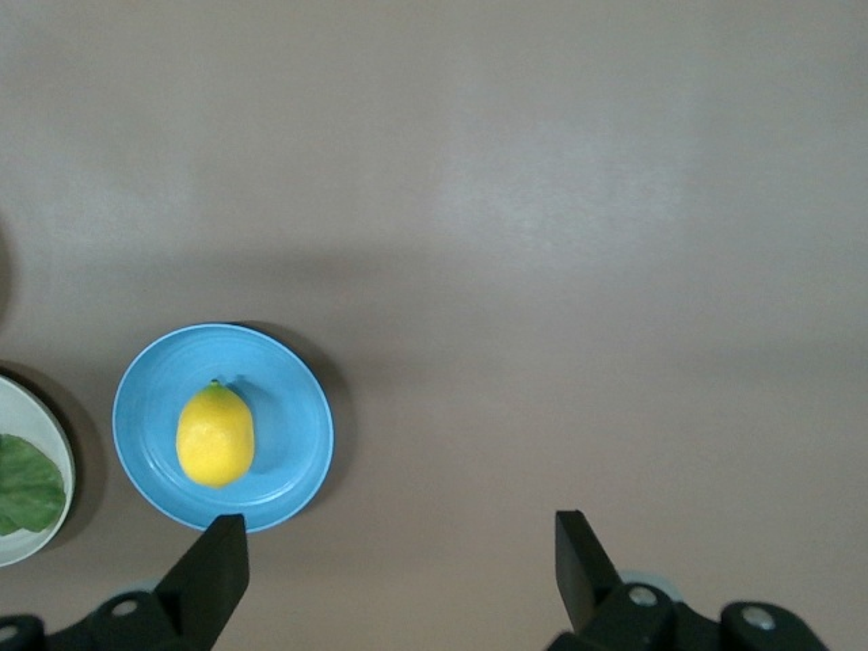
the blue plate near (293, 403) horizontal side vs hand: left
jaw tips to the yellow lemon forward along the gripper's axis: 26.3 cm
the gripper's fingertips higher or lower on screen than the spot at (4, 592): higher
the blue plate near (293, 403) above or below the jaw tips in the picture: above
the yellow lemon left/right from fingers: left: 16.9 cm
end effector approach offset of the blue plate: 31.5 cm
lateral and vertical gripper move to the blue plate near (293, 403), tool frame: left: 11.8 cm; down: 4.6 cm
